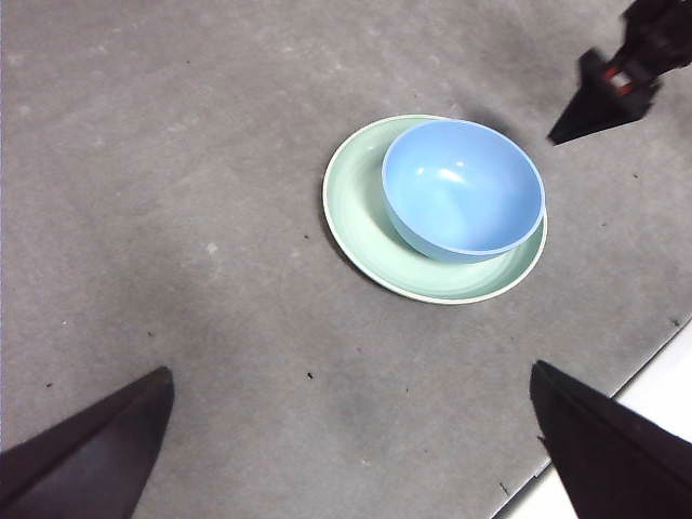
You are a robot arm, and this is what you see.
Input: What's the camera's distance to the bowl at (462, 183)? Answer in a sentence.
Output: The bowl at (462, 183) has a depth from the camera of 459 mm.
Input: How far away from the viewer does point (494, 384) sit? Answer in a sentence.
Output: The distance between the camera and point (494, 384) comes out to 384 mm.
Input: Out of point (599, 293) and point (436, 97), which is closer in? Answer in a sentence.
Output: Of the two, point (599, 293) and point (436, 97), the one nearest the camera is point (599, 293).
